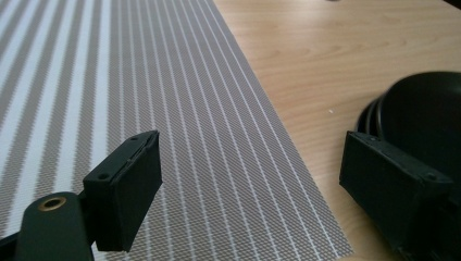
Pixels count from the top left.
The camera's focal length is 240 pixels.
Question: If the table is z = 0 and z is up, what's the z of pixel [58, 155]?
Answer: roughly 0.0 cm

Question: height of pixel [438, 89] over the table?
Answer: roughly 4.2 cm

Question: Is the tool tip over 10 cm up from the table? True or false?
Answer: false

